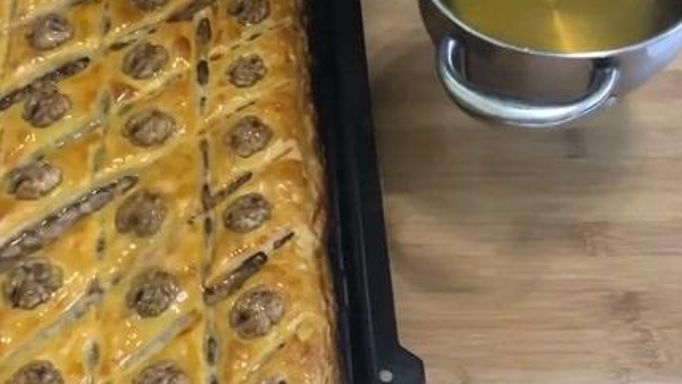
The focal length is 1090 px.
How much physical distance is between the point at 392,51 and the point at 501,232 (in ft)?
0.72

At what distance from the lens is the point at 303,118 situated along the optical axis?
905 mm

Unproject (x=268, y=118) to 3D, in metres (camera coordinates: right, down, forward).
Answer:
(-0.06, -0.06, 0.88)

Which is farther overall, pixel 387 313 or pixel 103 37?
pixel 103 37

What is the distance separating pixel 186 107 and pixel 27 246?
0.17 metres

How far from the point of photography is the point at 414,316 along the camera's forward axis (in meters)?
0.87

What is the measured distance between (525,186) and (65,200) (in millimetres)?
393

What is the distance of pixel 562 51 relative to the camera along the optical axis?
85cm

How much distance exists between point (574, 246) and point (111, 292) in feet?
1.26

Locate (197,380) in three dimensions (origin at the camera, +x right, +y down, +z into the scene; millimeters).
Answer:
(-102, 133, 770)

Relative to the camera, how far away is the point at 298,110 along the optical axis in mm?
905

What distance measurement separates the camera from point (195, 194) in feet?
2.78

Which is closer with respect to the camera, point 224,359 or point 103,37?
point 224,359

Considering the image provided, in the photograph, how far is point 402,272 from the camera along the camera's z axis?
90 cm

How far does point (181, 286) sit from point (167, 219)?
0.19ft

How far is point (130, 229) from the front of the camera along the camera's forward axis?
0.83 meters

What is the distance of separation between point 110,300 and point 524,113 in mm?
357

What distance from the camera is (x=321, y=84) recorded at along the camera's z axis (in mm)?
946

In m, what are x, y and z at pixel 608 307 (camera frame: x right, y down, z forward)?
(0.21, 0.09, 0.89)

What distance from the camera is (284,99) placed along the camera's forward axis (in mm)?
900
